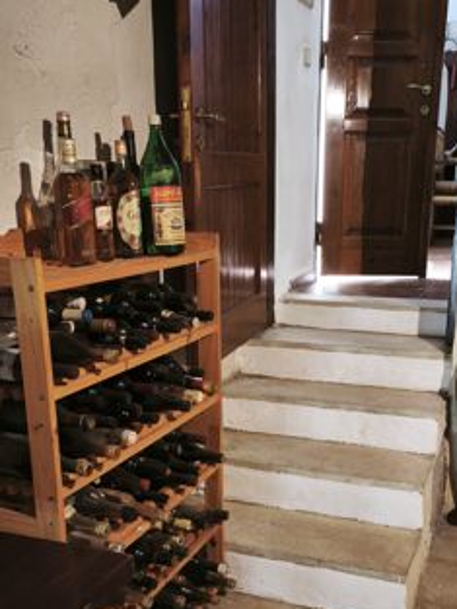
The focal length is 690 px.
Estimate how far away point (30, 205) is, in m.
1.54
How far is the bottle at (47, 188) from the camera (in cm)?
162.9
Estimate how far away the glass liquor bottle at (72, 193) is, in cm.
154.6
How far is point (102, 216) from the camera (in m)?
1.67
